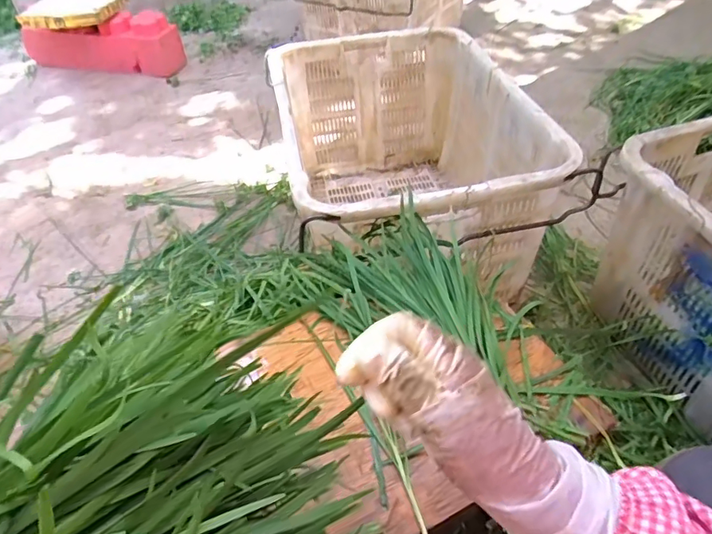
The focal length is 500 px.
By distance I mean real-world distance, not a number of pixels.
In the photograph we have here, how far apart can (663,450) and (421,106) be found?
903 mm

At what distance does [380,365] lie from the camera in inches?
10.44

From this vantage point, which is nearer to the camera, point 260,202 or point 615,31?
point 260,202

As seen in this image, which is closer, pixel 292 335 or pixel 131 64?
pixel 292 335

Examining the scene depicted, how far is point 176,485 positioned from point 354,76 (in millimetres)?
1080

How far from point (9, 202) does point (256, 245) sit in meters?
0.70

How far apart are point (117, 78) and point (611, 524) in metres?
1.93

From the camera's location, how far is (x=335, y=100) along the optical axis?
48.21 inches

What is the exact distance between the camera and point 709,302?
2.248ft

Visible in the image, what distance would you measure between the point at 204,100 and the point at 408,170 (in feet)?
2.47

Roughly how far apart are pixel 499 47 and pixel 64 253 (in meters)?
1.53

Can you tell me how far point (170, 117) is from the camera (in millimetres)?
1559

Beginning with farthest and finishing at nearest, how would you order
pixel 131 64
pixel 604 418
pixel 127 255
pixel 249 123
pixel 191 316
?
pixel 131 64
pixel 249 123
pixel 127 255
pixel 191 316
pixel 604 418

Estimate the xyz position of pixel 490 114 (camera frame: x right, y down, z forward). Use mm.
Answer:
(277, -313, 1027)

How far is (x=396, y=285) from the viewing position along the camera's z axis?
65.6 centimetres

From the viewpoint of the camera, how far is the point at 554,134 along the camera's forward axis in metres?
0.82

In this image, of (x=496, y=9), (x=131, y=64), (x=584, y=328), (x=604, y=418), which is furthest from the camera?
(x=496, y=9)

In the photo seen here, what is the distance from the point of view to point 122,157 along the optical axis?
4.612 ft

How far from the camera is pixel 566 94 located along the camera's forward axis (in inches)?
60.25

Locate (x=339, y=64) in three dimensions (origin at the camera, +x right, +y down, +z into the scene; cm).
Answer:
(-3.8, -47.3, 116.7)

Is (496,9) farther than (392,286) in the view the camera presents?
Yes

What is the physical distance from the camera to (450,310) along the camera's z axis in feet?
1.94

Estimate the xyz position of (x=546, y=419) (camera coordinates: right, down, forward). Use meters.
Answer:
(0.199, 0.159, 0.522)
